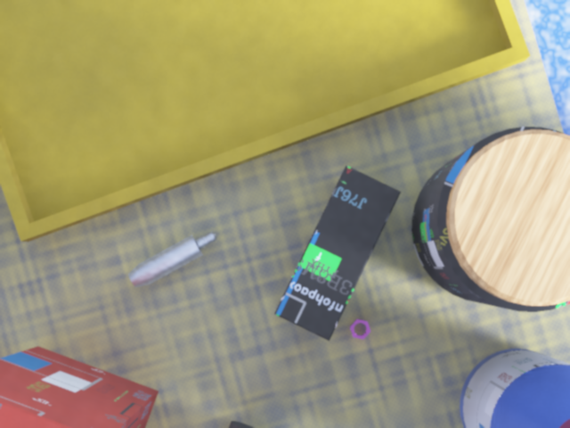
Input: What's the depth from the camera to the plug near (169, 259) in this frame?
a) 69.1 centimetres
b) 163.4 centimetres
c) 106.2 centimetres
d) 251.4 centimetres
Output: a
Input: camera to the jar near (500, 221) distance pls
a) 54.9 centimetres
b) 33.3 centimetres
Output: a
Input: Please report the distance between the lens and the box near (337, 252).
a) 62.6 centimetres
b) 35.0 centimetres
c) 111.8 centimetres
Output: a
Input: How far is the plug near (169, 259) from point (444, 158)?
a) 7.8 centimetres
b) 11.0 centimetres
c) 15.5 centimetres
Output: c
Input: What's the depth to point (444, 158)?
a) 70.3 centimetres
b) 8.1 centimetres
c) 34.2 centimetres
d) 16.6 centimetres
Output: a
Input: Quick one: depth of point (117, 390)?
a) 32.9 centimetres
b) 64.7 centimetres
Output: b
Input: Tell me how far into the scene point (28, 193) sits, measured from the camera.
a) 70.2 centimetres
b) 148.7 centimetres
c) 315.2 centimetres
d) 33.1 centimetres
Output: a
